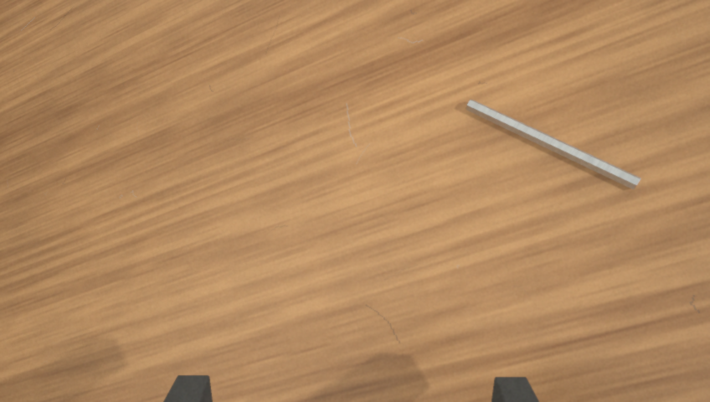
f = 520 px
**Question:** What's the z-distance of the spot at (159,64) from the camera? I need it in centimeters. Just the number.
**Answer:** 25.1

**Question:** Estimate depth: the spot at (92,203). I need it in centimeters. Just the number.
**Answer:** 24.4

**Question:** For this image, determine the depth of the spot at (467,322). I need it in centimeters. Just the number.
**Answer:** 17.4

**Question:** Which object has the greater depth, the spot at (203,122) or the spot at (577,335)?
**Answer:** spot at (203,122)

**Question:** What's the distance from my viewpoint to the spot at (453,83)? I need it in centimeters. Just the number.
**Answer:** 19.7

